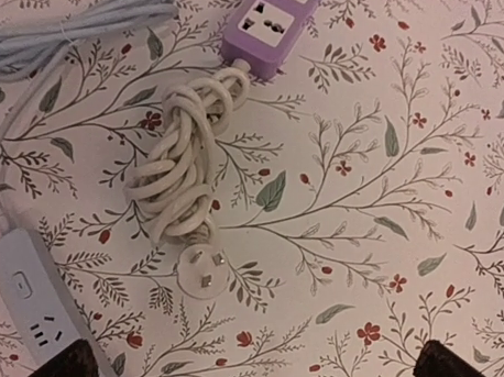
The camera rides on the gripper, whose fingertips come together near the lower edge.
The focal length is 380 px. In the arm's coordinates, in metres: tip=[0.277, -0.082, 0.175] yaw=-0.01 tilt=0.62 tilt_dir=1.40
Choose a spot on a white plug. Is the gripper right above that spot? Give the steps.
White plug: at (201, 272)
Where the gripper would land: (228, 290)
Error right in the picture ≈ -0.019 m
Error up in the picture ≈ 0.013 m
Picture right, in the arm's axes = (cos(yaw), sin(yaw)) = (cos(-0.01), sin(-0.01)) = (1.000, -0.010)
Picture up, in the arm's axes = (-sin(yaw), cos(yaw)) = (0.010, 1.000)
Move = error right · picture right + error up · picture up = -0.019 · (1.000, -0.010) + 0.013 · (0.010, 1.000) = (-0.019, 0.013) m
Target = tip + move = (0.277, -0.082) + (-0.019, 0.013) = (0.258, -0.069) m
Length of the move = √((-0.019)² + 0.013²) = 0.023 m
Lined up (within 0.02 m)? 0.023 ≥ 0.02, so no
